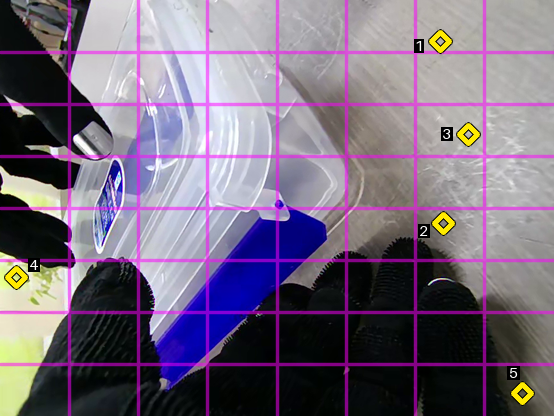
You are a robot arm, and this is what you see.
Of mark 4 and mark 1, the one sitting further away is mark 4.
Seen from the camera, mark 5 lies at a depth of 0.10 m.
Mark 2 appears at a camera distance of 0.12 m.
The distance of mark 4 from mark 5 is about 0.59 m.
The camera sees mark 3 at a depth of 0.12 m.
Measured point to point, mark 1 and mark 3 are 0.04 m apart.
